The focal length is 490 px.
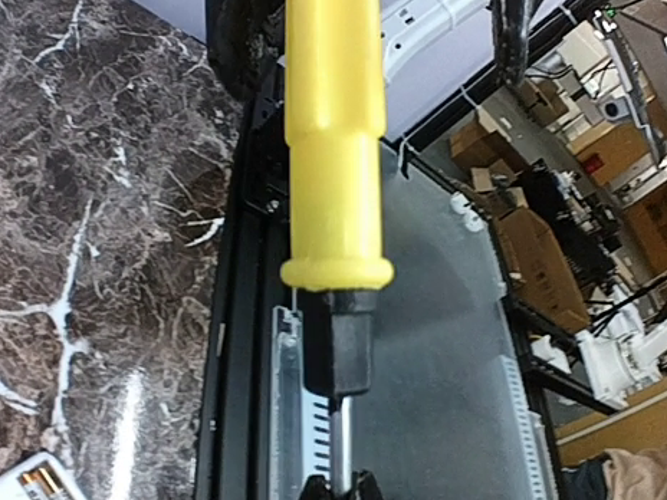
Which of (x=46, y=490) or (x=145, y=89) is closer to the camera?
(x=46, y=490)

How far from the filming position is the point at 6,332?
0.820 ft

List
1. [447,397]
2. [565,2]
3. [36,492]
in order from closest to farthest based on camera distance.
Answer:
[36,492]
[447,397]
[565,2]

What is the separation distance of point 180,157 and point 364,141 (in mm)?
389

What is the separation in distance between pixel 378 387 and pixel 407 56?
0.312 metres

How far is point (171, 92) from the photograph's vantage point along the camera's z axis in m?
0.478

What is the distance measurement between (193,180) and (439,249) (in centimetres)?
39.7

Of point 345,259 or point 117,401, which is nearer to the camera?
point 345,259

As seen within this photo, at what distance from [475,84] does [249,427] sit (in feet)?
1.929

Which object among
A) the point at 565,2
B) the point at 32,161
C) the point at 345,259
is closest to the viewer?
the point at 345,259

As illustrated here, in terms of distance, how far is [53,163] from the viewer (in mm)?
334

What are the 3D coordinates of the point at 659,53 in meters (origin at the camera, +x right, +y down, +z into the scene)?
(4.055, -2.390, 4.859)

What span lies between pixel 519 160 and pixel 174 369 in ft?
11.839

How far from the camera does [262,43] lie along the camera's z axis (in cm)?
10.7

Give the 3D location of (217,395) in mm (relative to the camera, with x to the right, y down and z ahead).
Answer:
(-83, 105, 338)

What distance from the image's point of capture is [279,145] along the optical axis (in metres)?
0.494

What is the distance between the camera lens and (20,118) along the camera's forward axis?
1.077 feet

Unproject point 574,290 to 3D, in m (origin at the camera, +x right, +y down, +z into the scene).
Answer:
(1.004, 0.177, 1.889)

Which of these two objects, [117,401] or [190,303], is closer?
[117,401]

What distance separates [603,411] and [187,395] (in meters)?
0.860

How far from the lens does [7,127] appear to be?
316 mm

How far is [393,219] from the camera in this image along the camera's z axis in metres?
0.658

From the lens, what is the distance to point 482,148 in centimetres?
352.1
